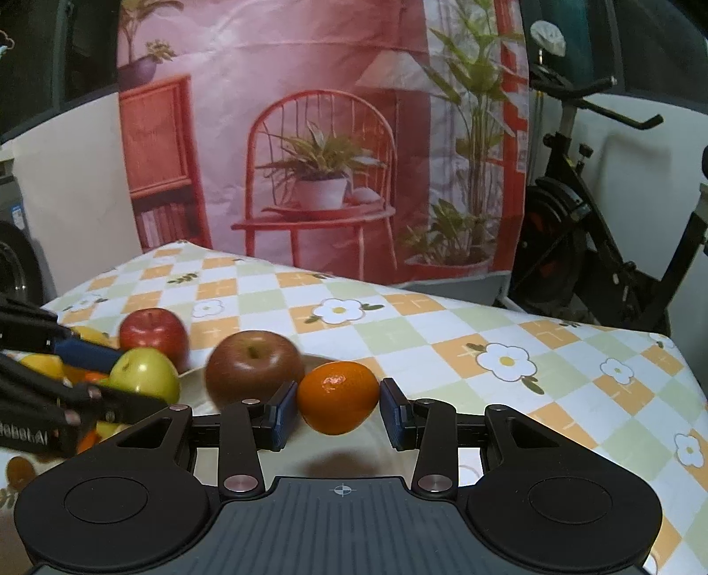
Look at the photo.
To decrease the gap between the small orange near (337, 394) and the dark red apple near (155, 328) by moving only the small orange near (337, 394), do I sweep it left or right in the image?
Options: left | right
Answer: left
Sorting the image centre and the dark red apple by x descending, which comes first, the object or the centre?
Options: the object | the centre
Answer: the centre
